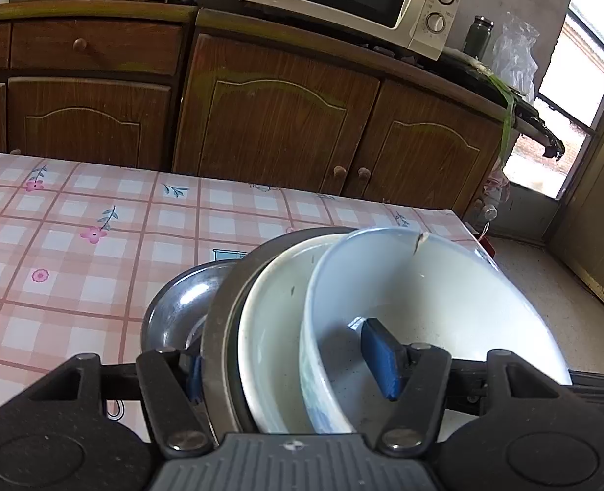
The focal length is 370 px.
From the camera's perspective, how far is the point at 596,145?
162.5cm

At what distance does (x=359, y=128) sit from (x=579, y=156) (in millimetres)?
1940

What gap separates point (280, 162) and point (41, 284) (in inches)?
20.84

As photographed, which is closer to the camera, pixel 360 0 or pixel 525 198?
pixel 360 0

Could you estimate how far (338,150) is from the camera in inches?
29.03

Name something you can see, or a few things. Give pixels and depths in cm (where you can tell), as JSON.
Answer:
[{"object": "small steel bowl", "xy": [179, 305], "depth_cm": 31.0}, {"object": "pink checked cloth", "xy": [53, 256], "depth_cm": 32.4}, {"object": "metal plate", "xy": [222, 311], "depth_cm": 11.9}, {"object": "doorway", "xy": [592, 60]}, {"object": "white plate", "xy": [271, 325]}, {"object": "white bowl", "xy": [425, 291], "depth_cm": 16.6}]

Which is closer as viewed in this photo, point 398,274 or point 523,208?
point 398,274

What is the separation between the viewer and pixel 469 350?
158mm

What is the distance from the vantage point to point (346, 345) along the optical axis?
0.479 feet

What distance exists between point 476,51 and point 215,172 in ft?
2.638

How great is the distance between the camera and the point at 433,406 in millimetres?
68

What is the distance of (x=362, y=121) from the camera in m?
0.708

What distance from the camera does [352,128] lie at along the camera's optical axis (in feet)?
2.340

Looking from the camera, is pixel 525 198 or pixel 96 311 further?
pixel 525 198

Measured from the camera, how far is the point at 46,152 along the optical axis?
1.974 feet

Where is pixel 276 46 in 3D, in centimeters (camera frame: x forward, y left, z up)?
(58.9, 4.5, 36.0)

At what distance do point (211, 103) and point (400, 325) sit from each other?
59.7cm

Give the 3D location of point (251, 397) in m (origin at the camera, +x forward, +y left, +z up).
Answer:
(0.093, 0.014, -0.042)
